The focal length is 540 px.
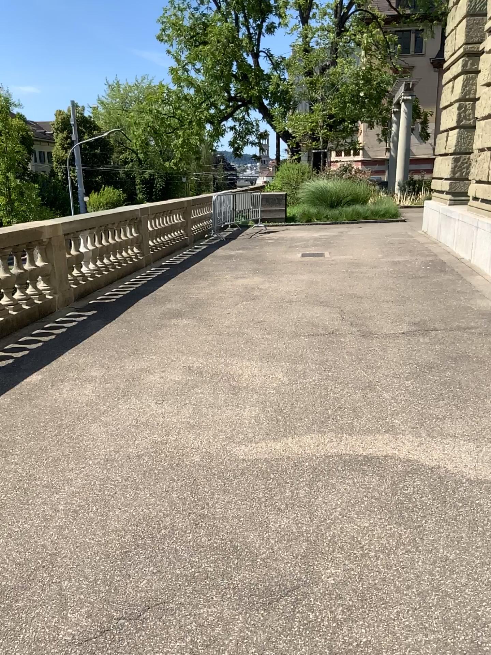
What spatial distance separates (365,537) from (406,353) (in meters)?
2.44

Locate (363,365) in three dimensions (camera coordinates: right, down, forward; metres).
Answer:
(0.95, 0.36, 4.34)

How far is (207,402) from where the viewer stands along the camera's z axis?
3.89m

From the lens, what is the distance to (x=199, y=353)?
4941 millimetres

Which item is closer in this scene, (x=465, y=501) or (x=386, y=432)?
(x=465, y=501)

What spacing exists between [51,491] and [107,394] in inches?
53.4

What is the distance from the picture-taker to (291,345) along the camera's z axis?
4910 mm

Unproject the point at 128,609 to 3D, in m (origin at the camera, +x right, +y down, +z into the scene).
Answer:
(-0.43, 1.07, 2.01)

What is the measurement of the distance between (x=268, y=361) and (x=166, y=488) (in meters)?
1.98

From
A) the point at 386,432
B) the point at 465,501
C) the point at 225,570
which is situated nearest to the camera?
the point at 225,570

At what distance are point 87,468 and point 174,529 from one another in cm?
81

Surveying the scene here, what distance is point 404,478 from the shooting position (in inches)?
109

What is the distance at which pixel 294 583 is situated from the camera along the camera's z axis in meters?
2.10

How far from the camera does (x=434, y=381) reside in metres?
3.96

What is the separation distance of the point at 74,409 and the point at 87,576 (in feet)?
6.01

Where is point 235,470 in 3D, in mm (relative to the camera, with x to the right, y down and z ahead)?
(-50, 813, 2941)

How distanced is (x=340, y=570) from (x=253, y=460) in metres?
0.98

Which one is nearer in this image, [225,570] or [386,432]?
[225,570]

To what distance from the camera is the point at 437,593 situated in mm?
2014

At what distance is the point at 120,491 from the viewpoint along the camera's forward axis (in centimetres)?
278

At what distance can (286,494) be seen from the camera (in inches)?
106

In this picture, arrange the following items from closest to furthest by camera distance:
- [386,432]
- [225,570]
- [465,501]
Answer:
[225,570], [465,501], [386,432]
